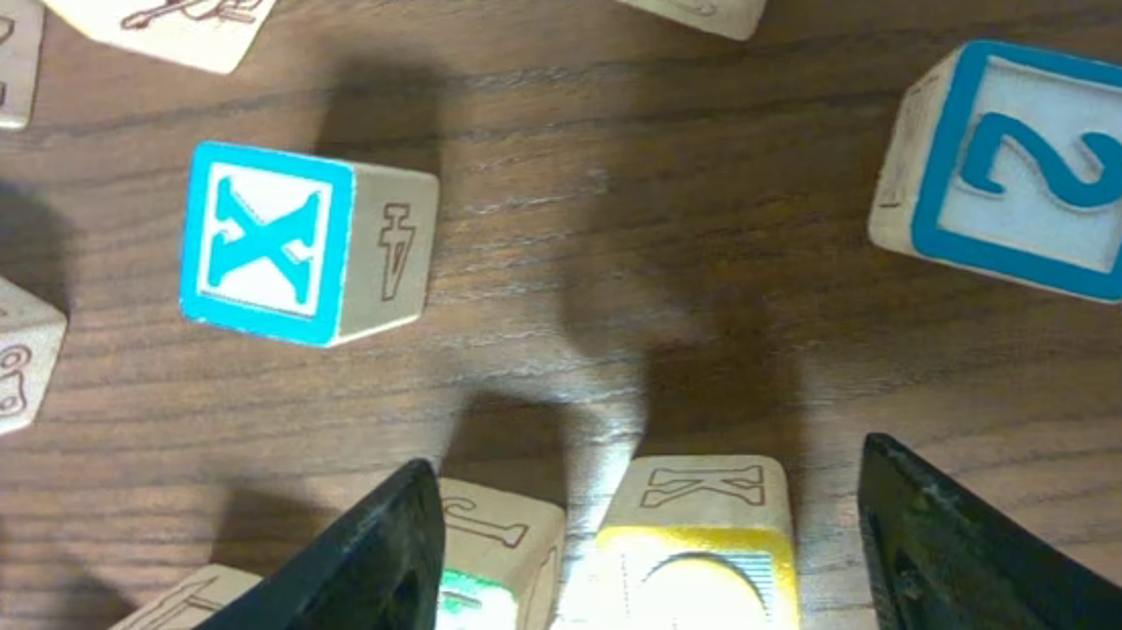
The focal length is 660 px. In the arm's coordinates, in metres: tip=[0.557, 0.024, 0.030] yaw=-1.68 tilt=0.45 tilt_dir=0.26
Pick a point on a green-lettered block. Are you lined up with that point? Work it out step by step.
Green-lettered block: pixel (484, 563)
Where the gripper would land: (653, 456)
Error right in the picture: about -0.026 m
Error up in the picture: about -0.015 m
Picture right, in the arm's axes = (cos(yaw), sin(yaw)) = (cos(-1.68), sin(-1.68)) = (-0.109, -0.994)
Picture up, in the arm's axes = (-sin(yaw), cos(yaw)) = (0.994, -0.109)
Move = error right * picture right + error up * picture up = -0.026 * (-0.109, -0.994) + (-0.015) * (0.994, -0.109) = (-0.012, 0.027) m
Goal = tip + move = (0.557, 0.024) + (-0.012, 0.027) = (0.545, 0.051) m
Distance to move = sqrt((-0.012)^2 + 0.027^2) = 0.030 m
Lined up (within 0.02 m)? 0.030 >= 0.02, so no
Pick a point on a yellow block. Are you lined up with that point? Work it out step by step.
Yellow block: pixel (686, 553)
Where the gripper would land: (653, 456)
Error right in the picture: about 0.008 m
Error up in the picture: about -0.009 m
Picture right, in the arm's axes = (cos(yaw), sin(yaw)) = (cos(-1.68), sin(-1.68)) = (-0.109, -0.994)
Picture up, in the arm's axes = (-sin(yaw), cos(yaw)) = (0.994, -0.109)
Move = error right * picture right + error up * picture up = 0.008 * (-0.109, -0.994) + (-0.009) * (0.994, -0.109) = (-0.010, -0.007) m
Goal = tip + move = (0.557, 0.024) + (-0.010, -0.007) = (0.547, 0.017) m
Distance to move = sqrt((-0.010)^2 + (-0.007)^2) = 0.012 m
Lined up (within 0.02 m)? 0.012 < 0.02, so yes
